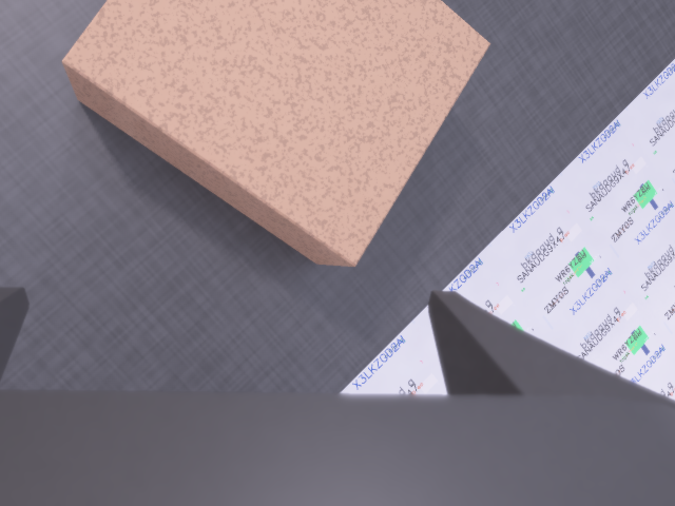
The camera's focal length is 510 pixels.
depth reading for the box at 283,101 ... 0.188 m
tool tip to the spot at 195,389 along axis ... 0.074 m
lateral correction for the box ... right
